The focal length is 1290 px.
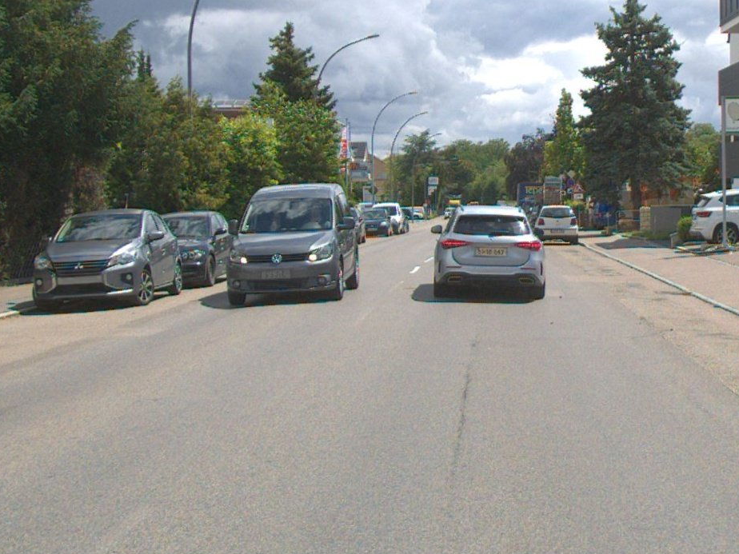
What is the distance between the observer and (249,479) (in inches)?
292

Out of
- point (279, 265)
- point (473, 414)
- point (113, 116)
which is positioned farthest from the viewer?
point (113, 116)

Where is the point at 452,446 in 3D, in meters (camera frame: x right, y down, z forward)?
(0.53, 1.02, 8.25)

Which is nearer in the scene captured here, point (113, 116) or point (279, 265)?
point (279, 265)

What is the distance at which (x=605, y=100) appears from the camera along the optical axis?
6369 centimetres

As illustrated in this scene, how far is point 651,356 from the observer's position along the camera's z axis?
1281cm

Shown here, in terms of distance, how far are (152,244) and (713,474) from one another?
1503cm

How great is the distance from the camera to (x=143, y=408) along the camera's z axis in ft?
32.7

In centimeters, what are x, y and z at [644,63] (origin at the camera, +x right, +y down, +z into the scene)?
(1379, -1024, 6357)

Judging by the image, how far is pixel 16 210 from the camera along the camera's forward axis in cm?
2534

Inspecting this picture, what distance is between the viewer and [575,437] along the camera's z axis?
8.64 meters

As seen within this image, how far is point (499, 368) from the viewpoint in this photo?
12.2 meters

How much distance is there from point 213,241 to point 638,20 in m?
43.1

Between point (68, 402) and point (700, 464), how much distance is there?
5116 millimetres

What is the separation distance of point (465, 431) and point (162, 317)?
9.95 meters

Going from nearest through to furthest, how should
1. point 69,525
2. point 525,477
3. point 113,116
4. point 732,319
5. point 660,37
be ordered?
point 69,525 → point 525,477 → point 732,319 → point 113,116 → point 660,37

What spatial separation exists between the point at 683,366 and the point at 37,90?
15998 millimetres

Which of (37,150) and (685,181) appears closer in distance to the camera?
(37,150)

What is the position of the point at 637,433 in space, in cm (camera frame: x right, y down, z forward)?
(183, 102, 873)

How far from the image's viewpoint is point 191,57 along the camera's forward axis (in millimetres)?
40413

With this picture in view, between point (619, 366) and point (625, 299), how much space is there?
8216 millimetres

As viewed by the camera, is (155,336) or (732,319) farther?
(732,319)

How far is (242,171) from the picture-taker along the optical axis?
161ft
